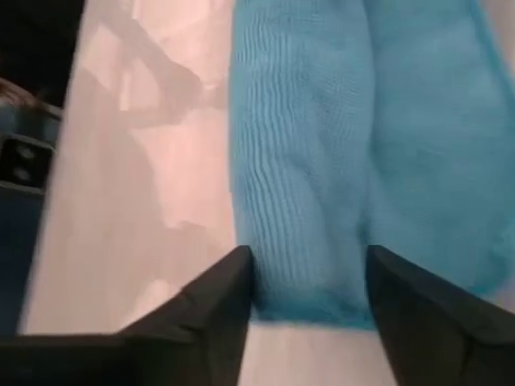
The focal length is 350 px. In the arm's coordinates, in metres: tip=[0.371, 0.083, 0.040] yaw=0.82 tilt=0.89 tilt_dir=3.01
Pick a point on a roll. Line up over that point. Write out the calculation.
Roll: pixel (304, 164)
Spot straight below the gripper: (313, 258)
Offset right in the picture ~ 0.002 m
Offset up in the picture ~ 0.029 m
Picture right, in the arm's axes = (cos(yaw), sin(yaw)) = (cos(0.82), sin(0.82)) = (0.682, 0.731)
Picture up, in the arm's axes = (-sin(yaw), cos(yaw)) = (-0.731, 0.682)
Move = offset right * picture right + offset up * picture up = 0.002 * (0.682, 0.731) + 0.029 * (-0.731, 0.682) = (-0.020, 0.021) m
New position = tip + move = (0.371, 0.083) + (-0.020, 0.021) = (0.351, 0.104) m
Length of the move = sqrt((-0.020)**2 + 0.021**2) = 0.029 m
Lined up before moving (within 0.02 m)? 0.029 >= 0.02, so no
